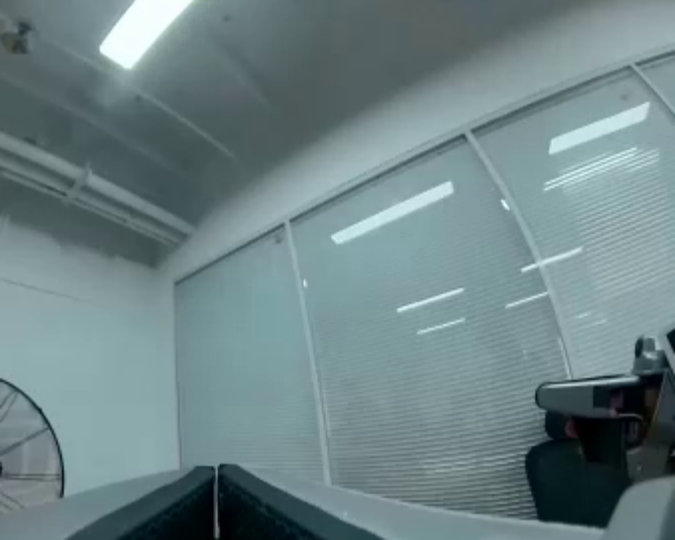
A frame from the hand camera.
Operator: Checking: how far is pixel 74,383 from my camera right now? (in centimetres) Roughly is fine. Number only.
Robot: 134
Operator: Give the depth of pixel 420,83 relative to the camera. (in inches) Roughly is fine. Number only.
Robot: 74
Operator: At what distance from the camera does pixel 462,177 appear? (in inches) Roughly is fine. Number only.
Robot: 63
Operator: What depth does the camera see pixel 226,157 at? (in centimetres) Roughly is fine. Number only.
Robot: 250
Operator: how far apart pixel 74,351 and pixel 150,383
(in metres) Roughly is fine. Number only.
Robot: 0.64
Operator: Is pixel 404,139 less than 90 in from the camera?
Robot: Yes
